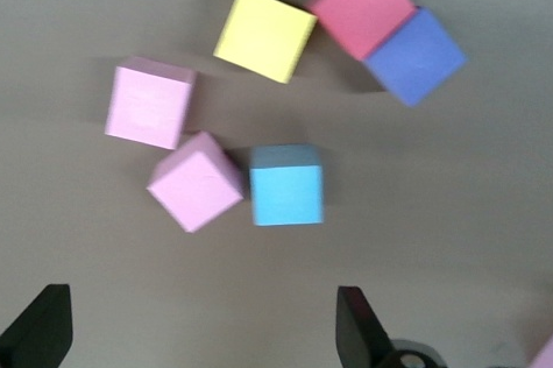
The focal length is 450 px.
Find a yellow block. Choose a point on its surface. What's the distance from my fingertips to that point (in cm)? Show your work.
Where the fingertips would meet: pixel (203, 311), depth ≈ 16.4 cm
Yellow block: pixel (266, 34), depth ≈ 37.0 cm
Ahead = object depth - fingertip depth = 37.0 - 16.4 = 20.6 cm
Right of the fingertips ≈ 3.8 cm
Down from the fingertips ≈ -15.0 cm
Straight-line distance = √(ahead² + right² + down²) = √(20.6² + 3.8² + (-15.0)²) = 25.8 cm
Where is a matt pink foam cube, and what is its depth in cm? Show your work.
Location: (196, 183)
Opposite edges: (165, 208), (229, 159)
Size in pixels = √((229 - 165)² + (208 - 159)²) = 81 px
True size ≈ 8.0 cm
Distance = focal length × true size / size in pixels = 450 × 8.0 / 81 = 44.4 cm
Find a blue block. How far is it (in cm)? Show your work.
Location: (420, 55)
Opposite edges: (384, 86), (446, 32)
Size in pixels = √((446 - 384)² + (86 - 32)²) = 82 px
True size ≈ 6.5 cm
Distance = focal length × true size / size in pixels = 450 × 6.5 / 82 = 35.7 cm
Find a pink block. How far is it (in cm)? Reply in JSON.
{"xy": [361, 5], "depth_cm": 36.1}
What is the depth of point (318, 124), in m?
0.457
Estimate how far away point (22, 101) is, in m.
0.453
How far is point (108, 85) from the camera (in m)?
0.446
